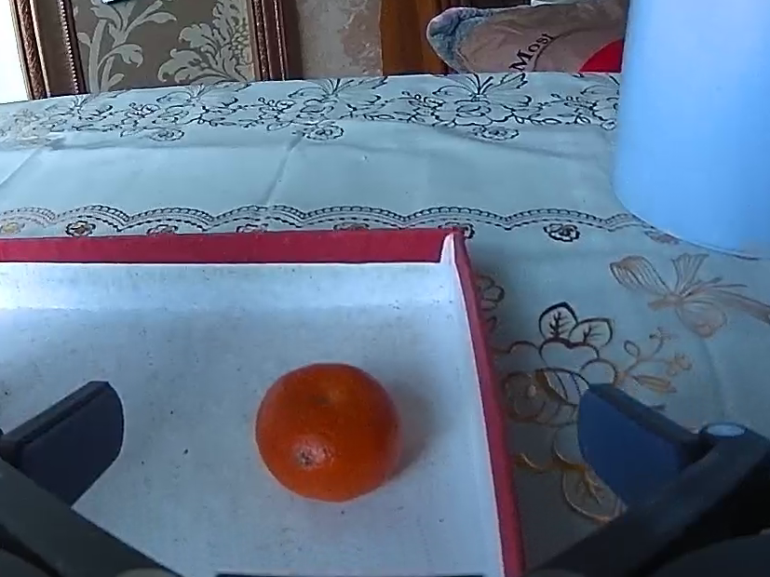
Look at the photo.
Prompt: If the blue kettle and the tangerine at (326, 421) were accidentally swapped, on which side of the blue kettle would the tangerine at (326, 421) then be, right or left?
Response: right

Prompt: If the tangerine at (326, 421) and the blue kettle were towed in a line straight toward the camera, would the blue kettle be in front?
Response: no

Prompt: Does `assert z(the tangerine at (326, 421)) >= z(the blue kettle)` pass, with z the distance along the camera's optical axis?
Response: no

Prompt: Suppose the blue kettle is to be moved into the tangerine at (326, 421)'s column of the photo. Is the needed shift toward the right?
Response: no

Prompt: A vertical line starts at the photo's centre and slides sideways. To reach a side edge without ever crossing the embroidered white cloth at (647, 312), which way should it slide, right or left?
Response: left

